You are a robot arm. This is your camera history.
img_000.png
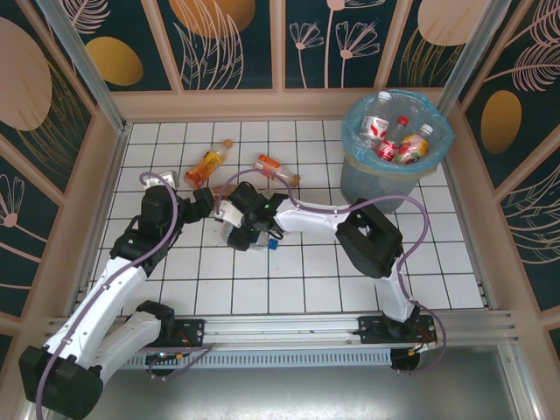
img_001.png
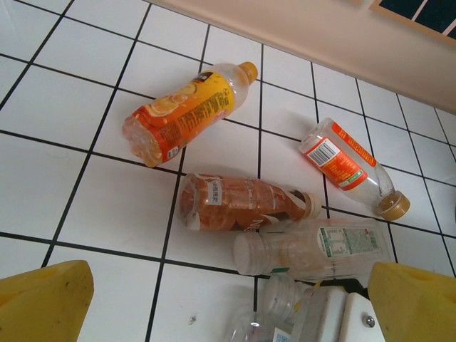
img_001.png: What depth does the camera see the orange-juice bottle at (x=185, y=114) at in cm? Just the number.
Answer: 29.7
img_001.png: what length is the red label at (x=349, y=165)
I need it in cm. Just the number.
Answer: 7.3
